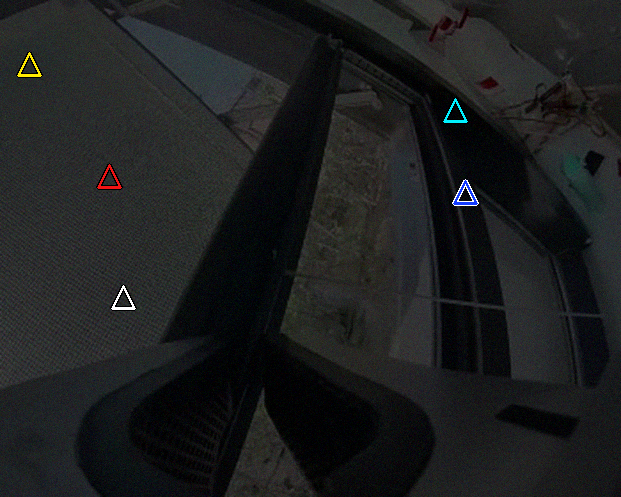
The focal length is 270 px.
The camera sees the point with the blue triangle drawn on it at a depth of 298 mm.
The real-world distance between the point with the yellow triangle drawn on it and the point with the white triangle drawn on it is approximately 433 mm.
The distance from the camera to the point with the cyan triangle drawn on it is 434 mm.
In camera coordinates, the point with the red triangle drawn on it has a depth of 335 mm.
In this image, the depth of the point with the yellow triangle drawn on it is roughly 220 mm.
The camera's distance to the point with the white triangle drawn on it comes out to 331 mm.
